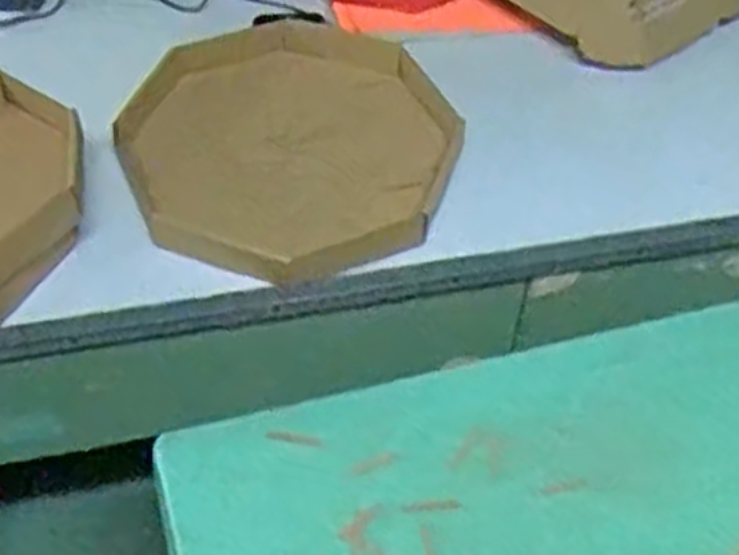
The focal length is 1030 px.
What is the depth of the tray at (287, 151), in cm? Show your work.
Edge pixels: (113, 151), (462, 151)
Actual size ~ 32.6 cm
Size in pixels = 462 - 113 = 349 px
Depth = focal length * actual size / size in pixels = 1030 * 32.6 / 349 = 96.2 cm
